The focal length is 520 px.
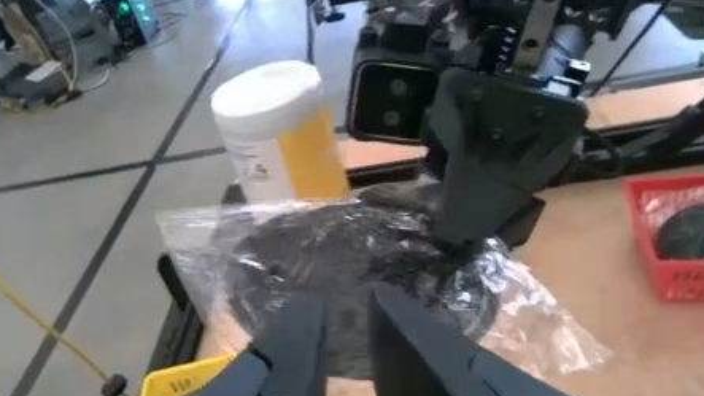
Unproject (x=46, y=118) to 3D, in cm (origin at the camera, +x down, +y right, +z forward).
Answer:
(-61.7, -235.5, 373.9)

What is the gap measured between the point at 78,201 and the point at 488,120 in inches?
110.65

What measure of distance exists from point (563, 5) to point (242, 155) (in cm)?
32.3

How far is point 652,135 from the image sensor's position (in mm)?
587

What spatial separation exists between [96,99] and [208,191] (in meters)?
2.076

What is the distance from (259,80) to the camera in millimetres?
487

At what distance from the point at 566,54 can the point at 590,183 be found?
421 millimetres

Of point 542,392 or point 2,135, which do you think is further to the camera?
point 2,135

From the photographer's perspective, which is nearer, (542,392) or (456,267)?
(542,392)

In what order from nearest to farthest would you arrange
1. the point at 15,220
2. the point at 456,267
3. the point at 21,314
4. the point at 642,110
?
the point at 456,267 → the point at 642,110 → the point at 21,314 → the point at 15,220

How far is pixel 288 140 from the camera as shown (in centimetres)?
46.0

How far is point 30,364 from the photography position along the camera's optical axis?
1679 mm

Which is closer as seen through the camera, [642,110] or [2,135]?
[642,110]

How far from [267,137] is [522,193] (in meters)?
0.294

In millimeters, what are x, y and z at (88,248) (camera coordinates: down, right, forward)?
(230, -1196, 2207)

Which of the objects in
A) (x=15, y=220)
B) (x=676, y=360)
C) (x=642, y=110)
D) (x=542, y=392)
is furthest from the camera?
(x=15, y=220)

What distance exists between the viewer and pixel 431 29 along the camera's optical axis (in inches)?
10.33

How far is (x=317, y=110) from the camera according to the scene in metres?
0.468

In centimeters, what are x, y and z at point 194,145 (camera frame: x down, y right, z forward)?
(-29.3, -88.2, 280.8)

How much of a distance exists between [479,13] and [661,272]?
12.74 inches

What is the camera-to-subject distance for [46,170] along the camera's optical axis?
2.976 meters

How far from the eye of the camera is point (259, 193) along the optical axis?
0.496m

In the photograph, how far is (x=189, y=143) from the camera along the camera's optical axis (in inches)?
111.67
